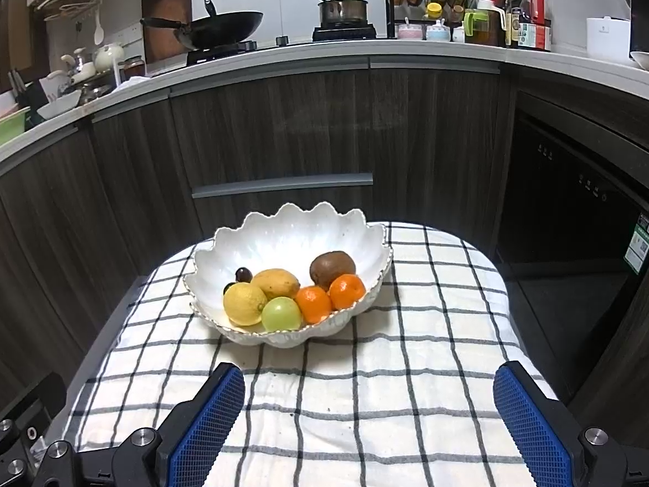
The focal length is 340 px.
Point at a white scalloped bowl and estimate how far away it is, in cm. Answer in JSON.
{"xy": [287, 239], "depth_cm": 55.3}
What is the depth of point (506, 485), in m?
0.25
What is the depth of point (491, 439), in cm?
29.0
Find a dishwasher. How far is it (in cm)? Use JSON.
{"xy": [586, 196], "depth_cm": 54.0}
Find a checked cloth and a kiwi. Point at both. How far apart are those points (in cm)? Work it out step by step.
Checked cloth: at (370, 477), depth ≈ 26.9 cm
Kiwi: at (333, 264), depth ≈ 44.7 cm
Offset in the image plane ≈ 20.1 cm
Depth offset = 44.7 − 26.9 = 17.8 cm
Straight-line distance = √(offset in the image plane² + depth offset²) = √(20.1² + 17.8²) = 26.8 cm
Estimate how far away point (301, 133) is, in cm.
89.5
